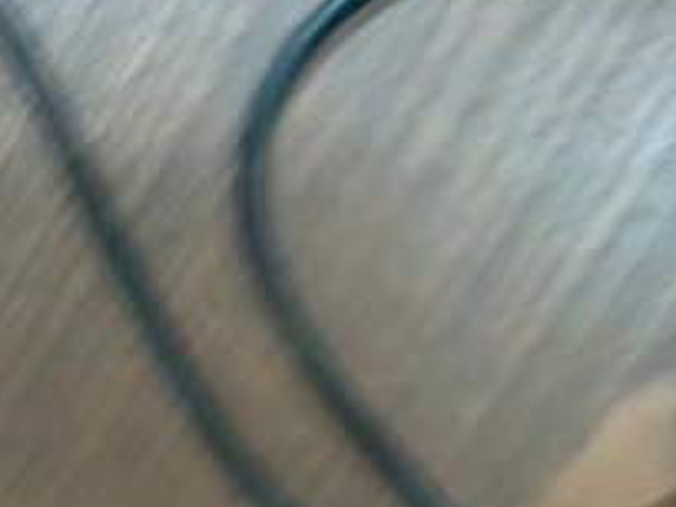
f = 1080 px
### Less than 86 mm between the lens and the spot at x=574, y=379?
no

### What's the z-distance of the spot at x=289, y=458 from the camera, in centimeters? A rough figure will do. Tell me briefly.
Seen from the camera, the spot at x=289, y=458 lies at a depth of 14 cm.

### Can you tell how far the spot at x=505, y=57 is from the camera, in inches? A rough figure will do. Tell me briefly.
The estimated depth of the spot at x=505, y=57 from the camera is 5 in.

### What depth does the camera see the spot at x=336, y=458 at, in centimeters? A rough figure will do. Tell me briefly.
The camera is separated from the spot at x=336, y=458 by 14 cm.

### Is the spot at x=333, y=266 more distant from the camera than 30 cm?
no

